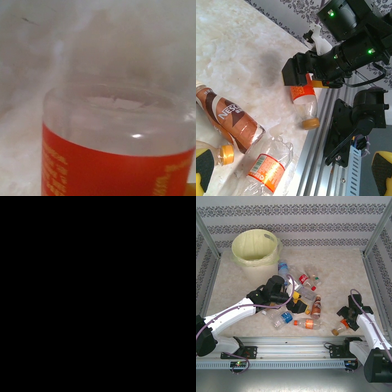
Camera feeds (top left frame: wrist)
(1) The distance from the gripper fingertips to the orange-labelled bottle seen at (118, 190) is what?
Solution: 2.7 centimetres
